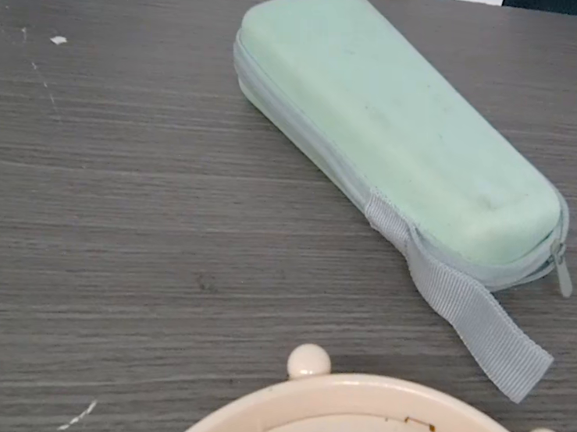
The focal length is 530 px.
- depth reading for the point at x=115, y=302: 19.5 centimeters
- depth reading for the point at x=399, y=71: 22.9 centimeters
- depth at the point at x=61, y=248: 21.3 centimeters
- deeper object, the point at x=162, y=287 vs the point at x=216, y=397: The point at x=162, y=287
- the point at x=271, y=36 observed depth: 24.0 centimeters
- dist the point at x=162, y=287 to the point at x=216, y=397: 4.8 centimeters
